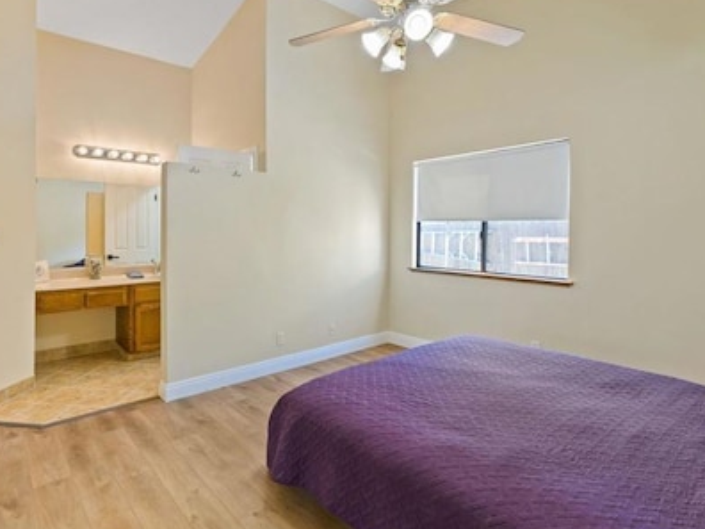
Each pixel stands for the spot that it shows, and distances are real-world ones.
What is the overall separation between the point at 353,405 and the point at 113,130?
4.01m

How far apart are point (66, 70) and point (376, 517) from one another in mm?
4699

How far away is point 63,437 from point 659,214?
171 inches

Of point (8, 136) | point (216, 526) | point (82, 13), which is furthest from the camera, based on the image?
point (82, 13)

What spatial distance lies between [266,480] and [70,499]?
96 centimetres

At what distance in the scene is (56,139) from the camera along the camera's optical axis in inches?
148

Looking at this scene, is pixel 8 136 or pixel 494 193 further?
pixel 494 193

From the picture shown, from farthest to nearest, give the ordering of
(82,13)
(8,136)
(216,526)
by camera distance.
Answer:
1. (82,13)
2. (8,136)
3. (216,526)

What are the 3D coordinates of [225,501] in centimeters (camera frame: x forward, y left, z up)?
(204, 64, -115)

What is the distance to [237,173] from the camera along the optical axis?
340 centimetres

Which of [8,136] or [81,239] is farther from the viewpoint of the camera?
[81,239]

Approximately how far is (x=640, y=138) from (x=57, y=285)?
4945 mm

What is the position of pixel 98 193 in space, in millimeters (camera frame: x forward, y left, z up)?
(4086, 2755, 775)

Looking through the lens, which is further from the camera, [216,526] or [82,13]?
[82,13]

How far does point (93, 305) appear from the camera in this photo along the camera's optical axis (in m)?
3.58

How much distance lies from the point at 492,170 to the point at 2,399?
14.7ft

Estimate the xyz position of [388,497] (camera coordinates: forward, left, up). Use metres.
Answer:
(1.58, -0.11, -0.82)

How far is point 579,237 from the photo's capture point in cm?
369

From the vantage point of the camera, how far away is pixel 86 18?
11.5ft

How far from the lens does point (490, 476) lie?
146 centimetres

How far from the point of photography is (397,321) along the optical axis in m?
4.85

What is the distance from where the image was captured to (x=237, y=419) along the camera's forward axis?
2.88m

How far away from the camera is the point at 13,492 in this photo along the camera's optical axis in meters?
1.91
